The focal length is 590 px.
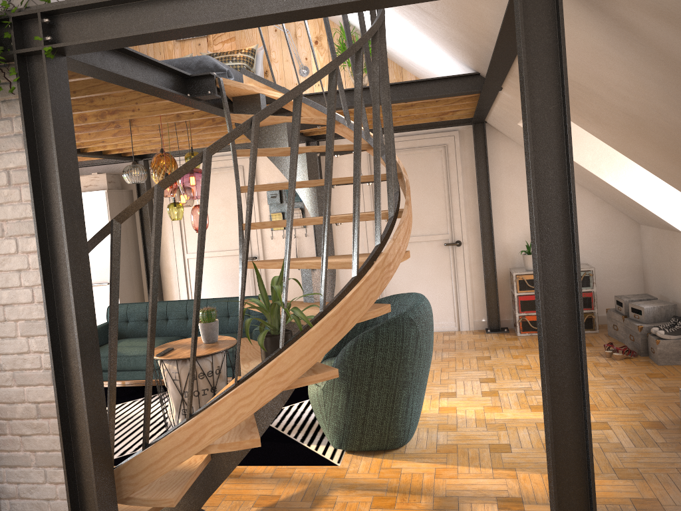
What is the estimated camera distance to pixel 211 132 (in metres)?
5.48

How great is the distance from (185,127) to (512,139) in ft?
11.6

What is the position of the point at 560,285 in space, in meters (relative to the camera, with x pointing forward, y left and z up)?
(2.05, -0.77, -0.19)

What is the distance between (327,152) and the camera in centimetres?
280

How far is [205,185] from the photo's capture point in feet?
8.33

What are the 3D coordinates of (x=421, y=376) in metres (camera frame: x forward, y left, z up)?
(3.79, -0.52, -0.94)

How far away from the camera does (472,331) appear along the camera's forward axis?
6763mm

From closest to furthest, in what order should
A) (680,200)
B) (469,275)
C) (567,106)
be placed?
(567,106) < (680,200) < (469,275)

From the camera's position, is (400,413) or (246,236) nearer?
(246,236)

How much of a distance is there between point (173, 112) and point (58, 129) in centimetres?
192

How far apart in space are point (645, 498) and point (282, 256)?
4879 mm

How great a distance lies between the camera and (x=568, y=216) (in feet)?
6.64

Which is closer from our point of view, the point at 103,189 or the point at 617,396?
the point at 617,396

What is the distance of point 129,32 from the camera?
2215mm

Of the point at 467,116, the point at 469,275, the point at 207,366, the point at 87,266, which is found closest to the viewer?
the point at 87,266

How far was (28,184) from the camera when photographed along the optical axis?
2451 mm

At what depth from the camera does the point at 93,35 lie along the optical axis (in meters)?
2.30

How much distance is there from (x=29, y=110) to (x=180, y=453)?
1557 millimetres

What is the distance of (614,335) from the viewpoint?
594 cm

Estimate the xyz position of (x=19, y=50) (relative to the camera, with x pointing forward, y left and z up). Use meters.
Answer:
(2.30, 1.25, 0.70)

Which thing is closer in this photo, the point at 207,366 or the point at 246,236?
the point at 246,236

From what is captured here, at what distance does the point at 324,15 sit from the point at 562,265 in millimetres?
1242

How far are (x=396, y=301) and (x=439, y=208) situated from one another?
2.72m
